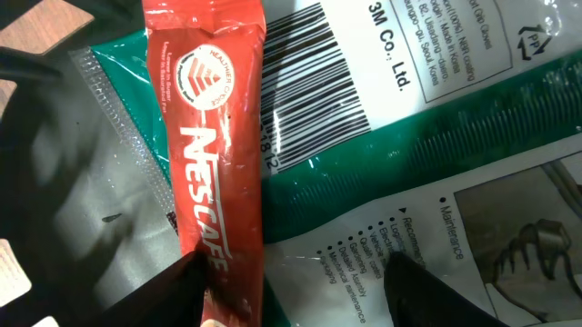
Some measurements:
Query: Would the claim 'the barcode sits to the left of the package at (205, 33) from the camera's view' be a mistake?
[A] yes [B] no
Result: A
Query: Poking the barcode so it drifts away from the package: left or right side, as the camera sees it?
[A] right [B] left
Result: B
